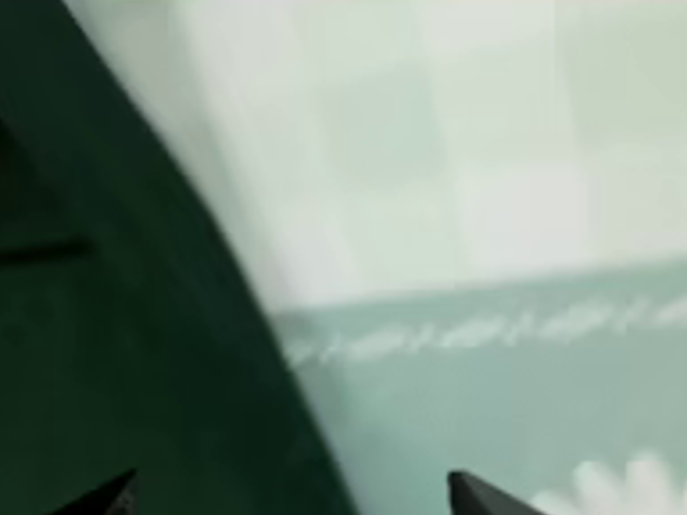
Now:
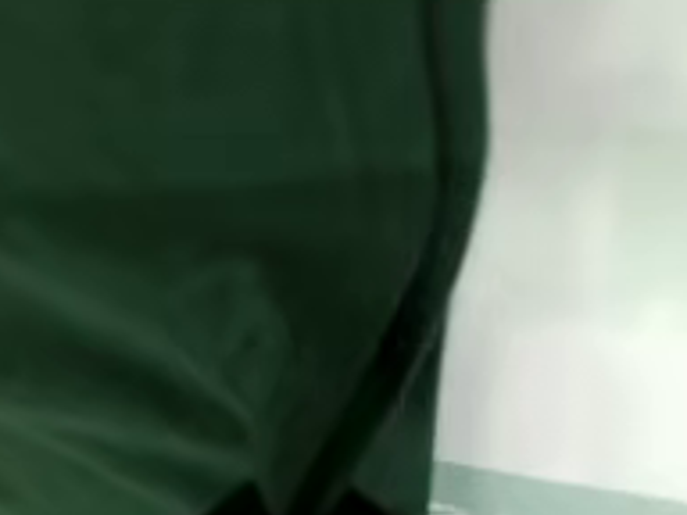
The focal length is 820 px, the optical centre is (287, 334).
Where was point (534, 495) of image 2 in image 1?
[379, 324]
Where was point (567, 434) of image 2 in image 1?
[383, 271]
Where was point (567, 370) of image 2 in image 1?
[371, 225]
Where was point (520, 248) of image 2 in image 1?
[327, 153]
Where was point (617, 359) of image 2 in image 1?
[393, 209]
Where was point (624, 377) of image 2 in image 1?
[400, 220]
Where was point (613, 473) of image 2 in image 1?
[415, 291]
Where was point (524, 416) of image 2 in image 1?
[358, 266]
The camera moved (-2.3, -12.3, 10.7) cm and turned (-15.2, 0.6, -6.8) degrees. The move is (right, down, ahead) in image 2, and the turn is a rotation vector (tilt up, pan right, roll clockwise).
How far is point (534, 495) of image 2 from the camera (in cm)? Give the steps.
Same point in image 1: (379, 324)
Lens distortion: small
Corrected for the turn = (379, 324) rotated by (15.2, -0.6, 6.8) degrees = (387, 112)
Disparity in y = 112 - 495 = -383 px
Pixels from centre = 112 - 334 = -222 px
Depth = (focal length × move down - pixels from centre × move ahead) / disparity = (820 × (-12.3) - (-222) × 10.7) / (-383) = (-10086 - (-2375.4)) / (-383) = -7710.6 / (-383) = 20.1 cm
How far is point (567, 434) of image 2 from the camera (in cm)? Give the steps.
Same point in image 1: (383, 271)
Lens distortion: small
Corrected for the turn = (383, 271) rotated by (15.2, -0.6, 6.8) degrees = (400, 55)
Disparity in y = 55 - 434 = -379 px
Pixels from centre = 55 - 334 = -279 px
Depth = (focal length × move down - pixels from centre × move ahead) / disparity = (820 × (-12.3) - (-279) × 10.7) / (-379) = (-10086 - (-2985.3)) / (-379) = -7100.7 / (-379) = 18.7 cm
